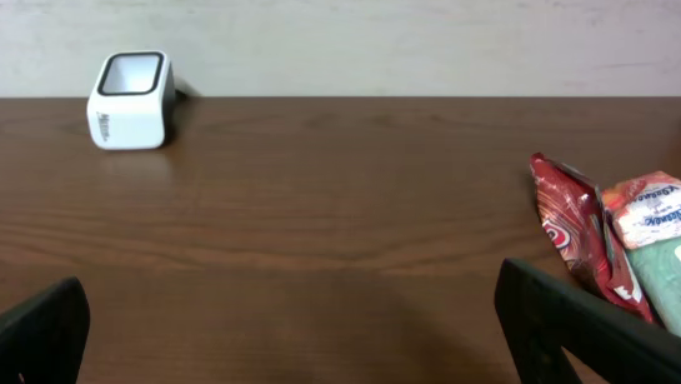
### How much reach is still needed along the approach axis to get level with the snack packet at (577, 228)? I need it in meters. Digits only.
0.205

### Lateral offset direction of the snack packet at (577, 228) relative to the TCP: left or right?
right

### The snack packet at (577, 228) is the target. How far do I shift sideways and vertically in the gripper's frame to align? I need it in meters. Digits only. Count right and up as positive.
[0.242, -0.118]

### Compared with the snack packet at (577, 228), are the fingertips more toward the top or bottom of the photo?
bottom

